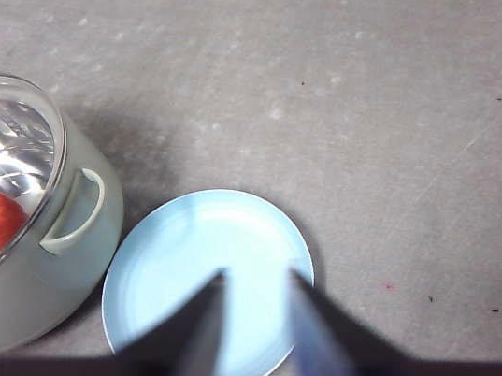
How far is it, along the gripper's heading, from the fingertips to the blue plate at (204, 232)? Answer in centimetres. around 28.4 cm
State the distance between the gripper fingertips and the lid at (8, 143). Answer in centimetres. around 42.0 cm
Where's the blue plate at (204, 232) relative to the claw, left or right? left
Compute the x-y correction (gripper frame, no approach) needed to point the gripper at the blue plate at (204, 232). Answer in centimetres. left 5.6 cm, down 12.4 cm
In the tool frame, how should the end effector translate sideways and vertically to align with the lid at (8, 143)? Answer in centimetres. left 26.3 cm, down 3.8 cm
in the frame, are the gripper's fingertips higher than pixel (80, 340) yes
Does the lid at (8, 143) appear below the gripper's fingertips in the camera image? no
